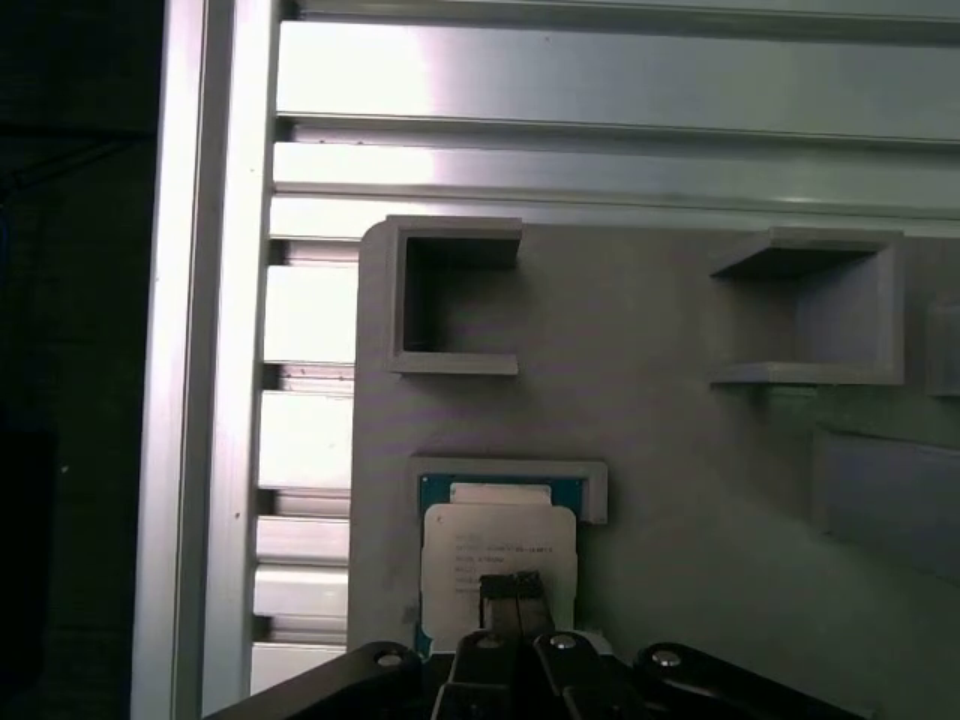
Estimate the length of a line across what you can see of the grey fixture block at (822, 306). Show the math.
True size ≈ 4.5 cm
Endpoints: (741, 306), (902, 306)
Size in the image = 902 - 741 = 161 px
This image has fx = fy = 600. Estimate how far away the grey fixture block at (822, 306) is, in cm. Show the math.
Distance = focal length · true size / size in the image = 600 · 4.5 / 161 = 16.8 cm
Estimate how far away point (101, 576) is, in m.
1.024
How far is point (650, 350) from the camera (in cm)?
18.2
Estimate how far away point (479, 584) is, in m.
0.160
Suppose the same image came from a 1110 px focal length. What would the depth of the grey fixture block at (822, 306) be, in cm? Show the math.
Distance = focal length · true size / size in the image = 1110 · 4.5 / 161 = 31.0 cm
